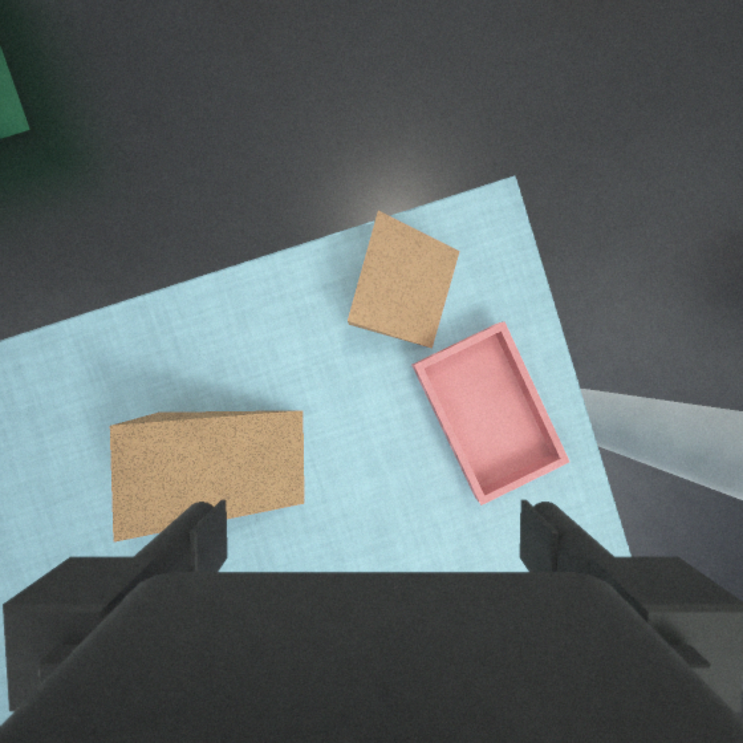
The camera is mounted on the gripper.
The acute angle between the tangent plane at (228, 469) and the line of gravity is 60 degrees.
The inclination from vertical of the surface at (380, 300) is 62 degrees.
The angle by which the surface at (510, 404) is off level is 0 degrees.
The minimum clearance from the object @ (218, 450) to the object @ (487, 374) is 4.0 inches.
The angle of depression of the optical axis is 87 degrees.
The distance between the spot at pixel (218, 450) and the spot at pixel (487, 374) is 9.2 inches.
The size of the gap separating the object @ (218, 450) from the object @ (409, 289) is 3.3 inches.
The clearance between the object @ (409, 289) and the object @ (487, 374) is 0.2 inches.
